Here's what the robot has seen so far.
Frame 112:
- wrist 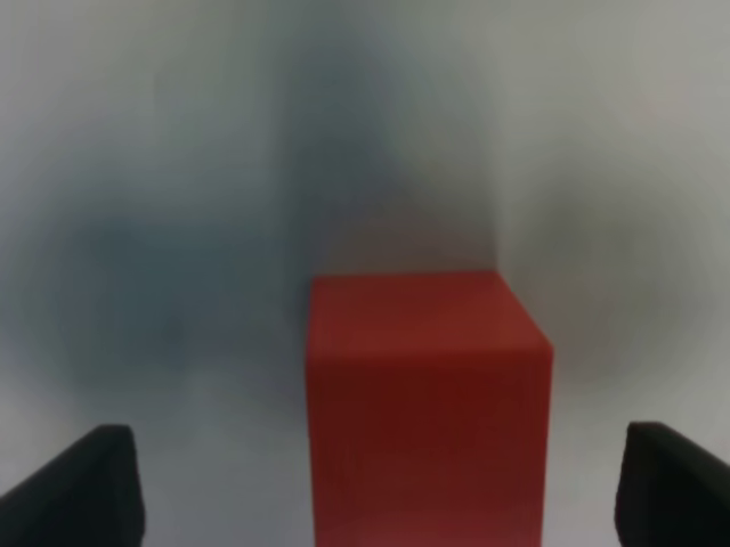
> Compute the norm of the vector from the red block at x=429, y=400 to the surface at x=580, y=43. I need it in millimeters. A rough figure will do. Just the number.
81
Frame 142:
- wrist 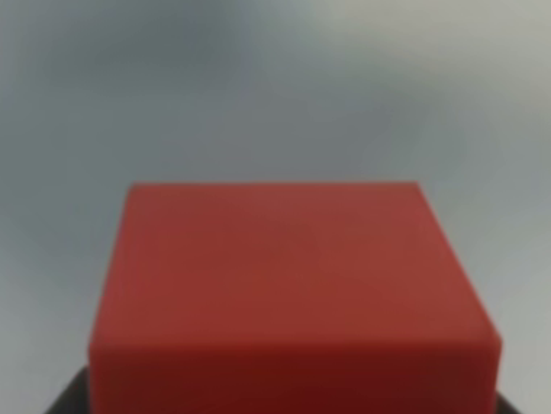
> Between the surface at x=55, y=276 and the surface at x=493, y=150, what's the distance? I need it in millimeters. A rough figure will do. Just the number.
91
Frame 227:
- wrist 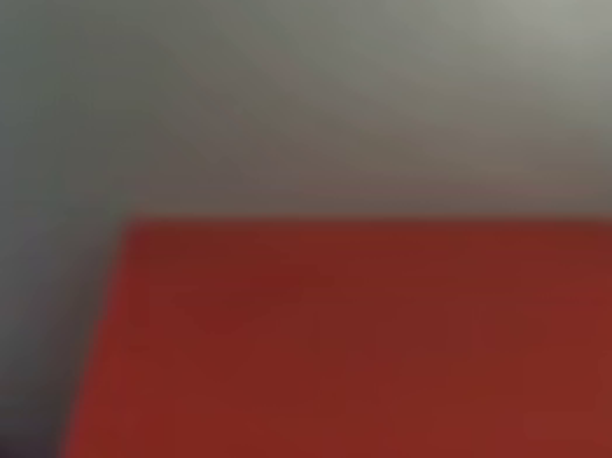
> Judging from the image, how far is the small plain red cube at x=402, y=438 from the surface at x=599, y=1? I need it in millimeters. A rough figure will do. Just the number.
41
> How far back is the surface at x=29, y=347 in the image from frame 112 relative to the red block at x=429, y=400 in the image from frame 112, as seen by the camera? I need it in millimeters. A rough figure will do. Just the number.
41
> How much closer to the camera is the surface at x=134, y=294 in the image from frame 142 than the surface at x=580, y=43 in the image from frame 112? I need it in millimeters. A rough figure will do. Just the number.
51
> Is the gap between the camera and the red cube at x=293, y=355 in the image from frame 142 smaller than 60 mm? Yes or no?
No
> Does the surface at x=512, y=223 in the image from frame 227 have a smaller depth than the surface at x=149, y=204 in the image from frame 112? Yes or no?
Yes
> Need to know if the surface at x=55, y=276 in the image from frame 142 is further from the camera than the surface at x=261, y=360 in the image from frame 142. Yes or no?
Yes
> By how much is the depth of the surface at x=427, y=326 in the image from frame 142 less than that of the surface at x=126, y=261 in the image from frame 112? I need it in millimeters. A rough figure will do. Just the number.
63
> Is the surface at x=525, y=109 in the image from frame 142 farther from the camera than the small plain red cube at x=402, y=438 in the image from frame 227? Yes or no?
Yes
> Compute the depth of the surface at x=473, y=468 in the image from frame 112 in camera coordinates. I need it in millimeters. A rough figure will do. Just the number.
122
